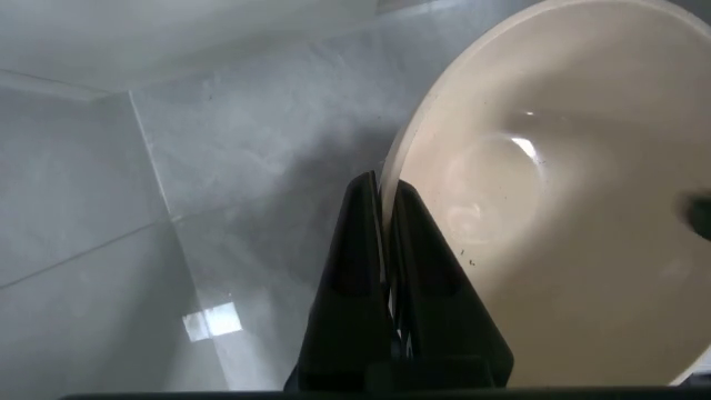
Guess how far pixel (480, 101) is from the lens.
Approximately 14.5 cm

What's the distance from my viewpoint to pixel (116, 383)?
Approximately 45.8 cm

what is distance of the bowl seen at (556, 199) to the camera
Approximately 16.4 cm

